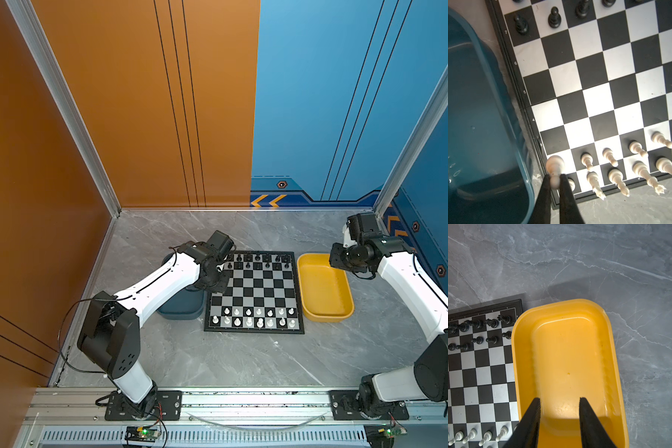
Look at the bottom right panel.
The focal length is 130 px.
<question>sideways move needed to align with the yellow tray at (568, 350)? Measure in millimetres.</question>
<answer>21 millimetres to the right</answer>
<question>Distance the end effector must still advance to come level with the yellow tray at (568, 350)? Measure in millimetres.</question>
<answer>153 millimetres</answer>
